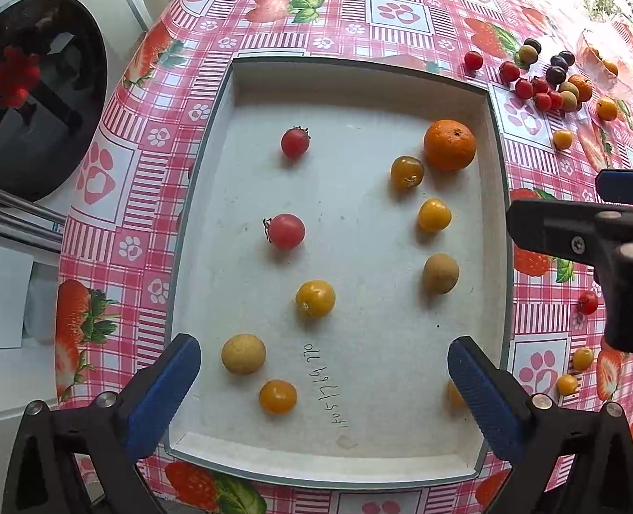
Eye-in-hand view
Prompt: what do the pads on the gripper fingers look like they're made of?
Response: They look like blue rubber or a similar soft material.

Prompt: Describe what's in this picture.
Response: A robot gripper is held over a shallow pale tray with scattered small red, yellow and brownish round produce and an orange fruit, on a pink patterned tablecloth with more produce off to the right.

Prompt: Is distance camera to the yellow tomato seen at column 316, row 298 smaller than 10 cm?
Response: no

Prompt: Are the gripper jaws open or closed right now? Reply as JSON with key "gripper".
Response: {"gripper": "open"}

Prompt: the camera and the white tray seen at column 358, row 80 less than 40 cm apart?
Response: yes

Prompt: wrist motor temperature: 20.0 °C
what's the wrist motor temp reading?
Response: 20.0 °C

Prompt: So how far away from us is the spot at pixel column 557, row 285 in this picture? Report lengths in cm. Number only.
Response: 19.3

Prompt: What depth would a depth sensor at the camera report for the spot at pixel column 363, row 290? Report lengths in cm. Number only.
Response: 19.2

